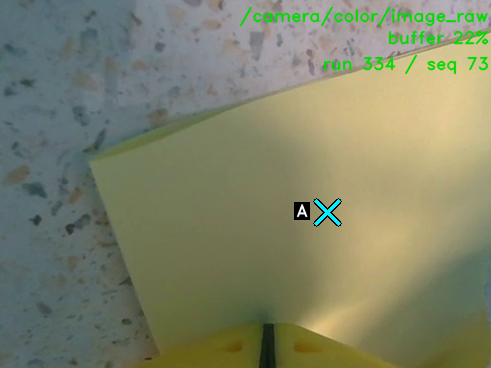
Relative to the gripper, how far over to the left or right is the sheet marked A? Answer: right by 1.2 cm
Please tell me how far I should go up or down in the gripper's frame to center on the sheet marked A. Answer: up by 2.9 cm
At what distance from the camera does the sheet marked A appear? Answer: roughly 8.7 cm
